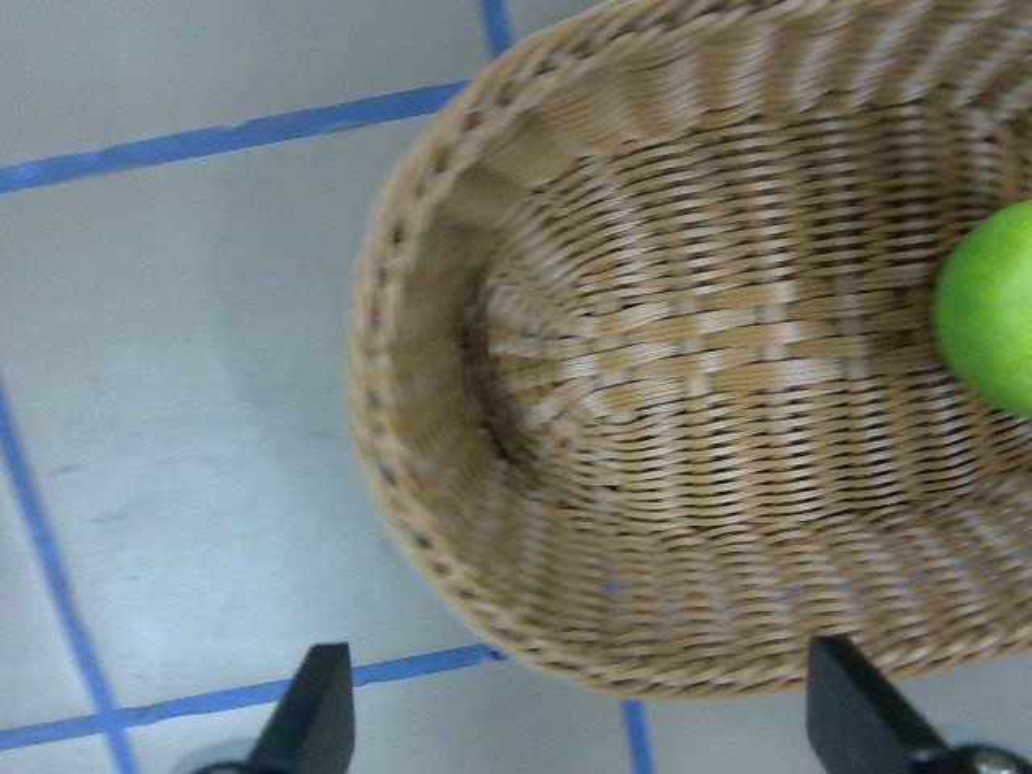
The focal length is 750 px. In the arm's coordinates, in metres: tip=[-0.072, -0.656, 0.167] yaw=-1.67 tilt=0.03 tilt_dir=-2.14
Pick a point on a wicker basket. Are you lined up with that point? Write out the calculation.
Wicker basket: pixel (671, 439)
Spot straight below the gripper: (538, 479)
Error right in the picture ≈ 0.055 m
Error up in the picture ≈ 0.016 m
Picture right, in the arm's axes = (cos(yaw), sin(yaw)) = (cos(-1.67), sin(-1.67)) = (-0.099, -0.995)
Picture up, in the arm's axes = (-sin(yaw), cos(yaw)) = (0.995, -0.099)
Move = error right * picture right + error up * picture up = 0.055 * (-0.099, -0.995) + 0.016 * (0.995, -0.099) = (0.010, -0.056) m
Goal = tip + move = (-0.072, -0.656) + (0.010, -0.056) = (-0.062, -0.712) m
Distance to move = sqrt(0.010^2 + (-0.056)^2) = 0.057 m
Lined up (within 0.02 m)? 0.057 >= 0.02, so no
